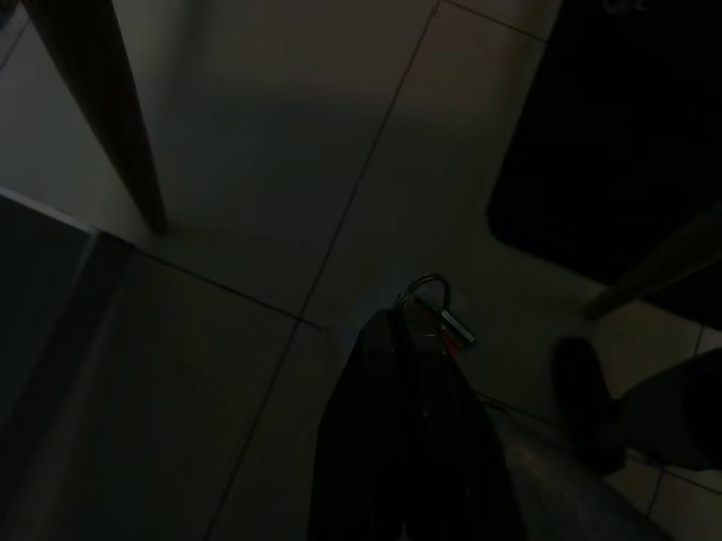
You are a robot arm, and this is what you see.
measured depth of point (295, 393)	651 millimetres
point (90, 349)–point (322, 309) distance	335 millimetres
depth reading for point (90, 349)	641 millimetres
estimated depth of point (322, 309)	669 millimetres
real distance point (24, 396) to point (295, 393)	351 millimetres
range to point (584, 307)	688 millimetres
